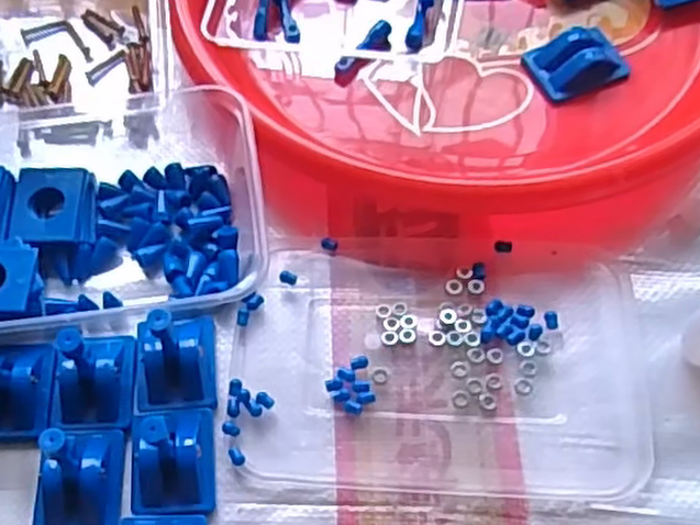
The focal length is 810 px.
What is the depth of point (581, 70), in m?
0.390
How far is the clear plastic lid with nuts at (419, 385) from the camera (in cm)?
34.2
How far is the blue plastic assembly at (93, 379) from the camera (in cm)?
33.1
